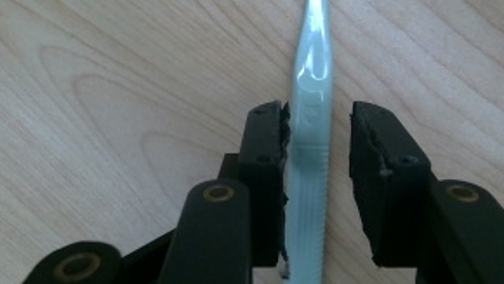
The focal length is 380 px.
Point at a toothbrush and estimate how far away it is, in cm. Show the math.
Pixel: (308, 169)
Edge pixels: (292, 112), (330, 114)
Size in the image = √((330 - 292)² + (114 - 112)²) = 38 px
True size ≈ 1.0 cm
Distance = focal length · true size / size in the image = 380 · 1.0 / 38 = 10.0 cm
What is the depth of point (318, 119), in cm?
9.9
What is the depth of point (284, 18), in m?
0.121
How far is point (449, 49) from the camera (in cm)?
12.0
